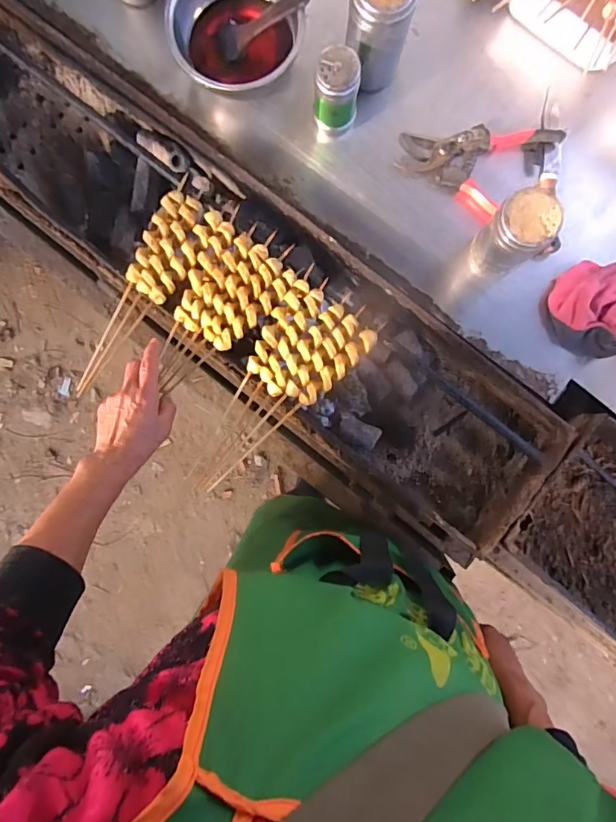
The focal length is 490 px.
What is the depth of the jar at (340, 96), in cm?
59.1
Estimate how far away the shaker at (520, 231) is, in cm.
57.5
